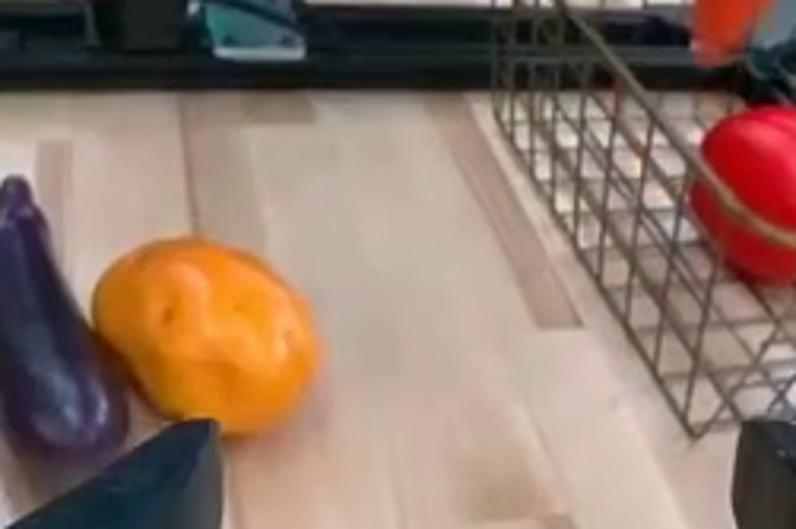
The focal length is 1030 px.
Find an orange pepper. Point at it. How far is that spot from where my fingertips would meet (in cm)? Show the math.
Where the fingertips would meet: at (507, 476), depth: about 10.9 cm
Orange pepper: at (204, 321), depth: about 35.8 cm
Ahead = object depth - fingertip depth = 35.8 - 10.9 = 24.9 cm
Right of the fingertips: about -8.1 cm
Down from the fingertips: about -1.1 cm
Distance = sqrt(ahead^2 + right^2 + down^2) = sqrt(24.9^2 + (-8.1)^2 + (-1.1)^2) = 26.2 cm
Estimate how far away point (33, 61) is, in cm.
53.6
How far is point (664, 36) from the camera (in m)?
0.67
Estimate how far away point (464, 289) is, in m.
0.47
